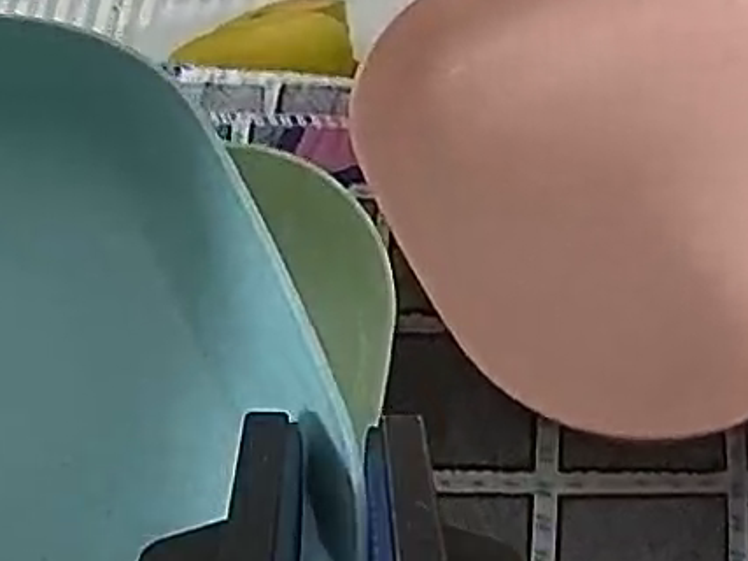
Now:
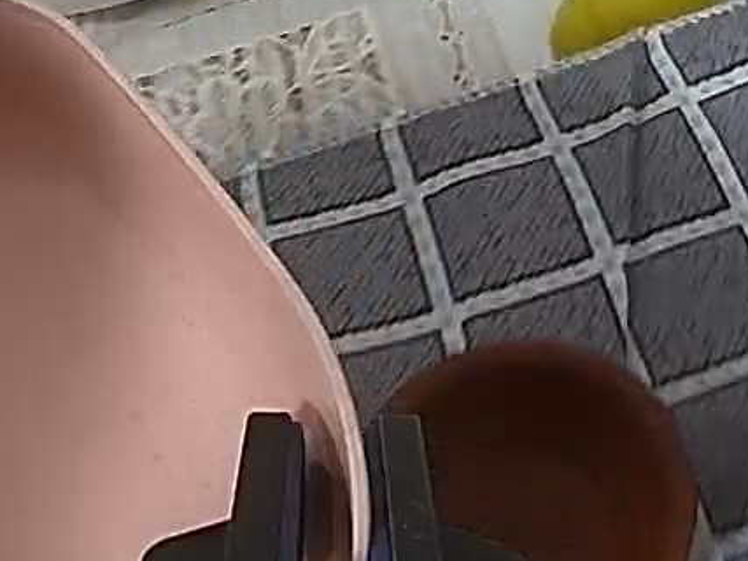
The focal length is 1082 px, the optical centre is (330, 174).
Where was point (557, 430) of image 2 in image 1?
out of view
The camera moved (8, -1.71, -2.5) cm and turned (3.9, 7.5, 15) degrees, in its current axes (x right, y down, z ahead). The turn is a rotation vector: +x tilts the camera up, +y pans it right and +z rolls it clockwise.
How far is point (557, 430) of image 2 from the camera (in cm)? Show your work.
Match in image 1: out of view, so can't triangulate
Depth by eye ≈ 22.2 cm
